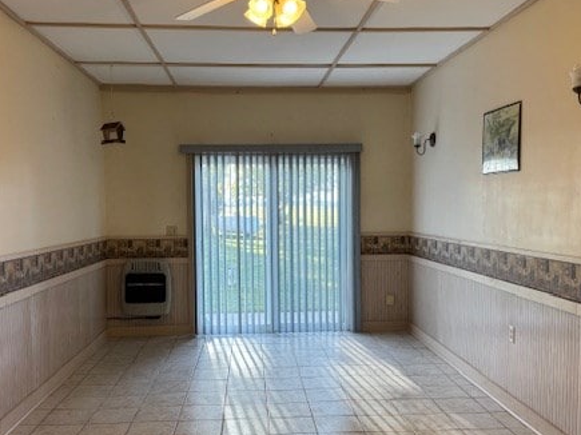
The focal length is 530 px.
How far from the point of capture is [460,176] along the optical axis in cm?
463

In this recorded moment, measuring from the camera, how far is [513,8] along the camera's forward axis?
11.9 ft

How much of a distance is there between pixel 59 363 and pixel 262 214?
2552 mm

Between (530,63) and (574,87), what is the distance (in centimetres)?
68

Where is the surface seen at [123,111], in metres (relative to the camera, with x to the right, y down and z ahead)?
(-1.80, -1.14, 5.72)

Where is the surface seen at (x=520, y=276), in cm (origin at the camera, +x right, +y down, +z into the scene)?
(153, 40, 359)

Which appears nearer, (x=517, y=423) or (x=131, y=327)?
(x=517, y=423)

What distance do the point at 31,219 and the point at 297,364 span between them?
2.52 metres

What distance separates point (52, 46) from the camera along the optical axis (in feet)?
13.9

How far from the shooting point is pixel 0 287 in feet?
10.9

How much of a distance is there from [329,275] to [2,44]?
3.86 meters

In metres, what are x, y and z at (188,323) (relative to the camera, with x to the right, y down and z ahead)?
(-1.13, 1.18, 5.82)

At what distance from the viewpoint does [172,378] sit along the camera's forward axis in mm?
4378

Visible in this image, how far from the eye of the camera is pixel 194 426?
3.42 metres

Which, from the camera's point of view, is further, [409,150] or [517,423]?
[409,150]

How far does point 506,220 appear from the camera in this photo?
150 inches

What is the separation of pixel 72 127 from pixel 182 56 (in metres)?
1.21

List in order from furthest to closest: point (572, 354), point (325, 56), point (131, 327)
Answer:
point (131, 327), point (325, 56), point (572, 354)

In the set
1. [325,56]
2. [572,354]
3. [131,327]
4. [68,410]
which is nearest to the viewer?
[572,354]

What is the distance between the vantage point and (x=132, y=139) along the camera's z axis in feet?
18.8

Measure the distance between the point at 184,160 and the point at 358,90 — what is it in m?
2.06

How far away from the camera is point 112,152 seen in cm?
575

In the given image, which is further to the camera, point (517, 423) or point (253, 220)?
point (253, 220)
